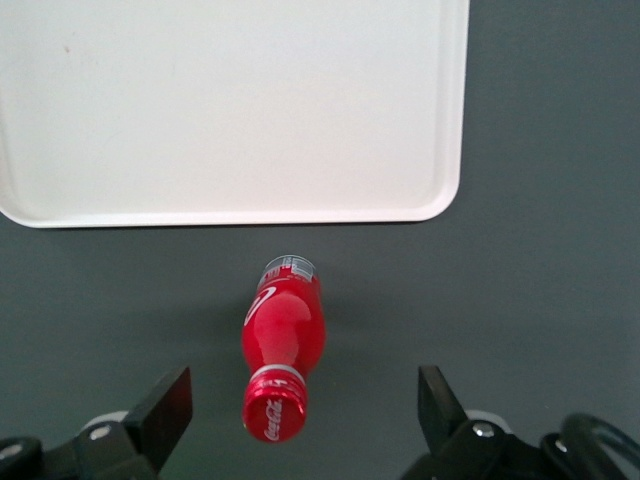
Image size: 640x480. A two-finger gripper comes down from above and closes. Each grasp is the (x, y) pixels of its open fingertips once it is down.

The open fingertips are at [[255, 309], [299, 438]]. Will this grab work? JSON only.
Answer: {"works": true}

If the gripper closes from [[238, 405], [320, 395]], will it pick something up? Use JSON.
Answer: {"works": true}

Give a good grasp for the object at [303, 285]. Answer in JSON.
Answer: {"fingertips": [[227, 362], [327, 367]]}

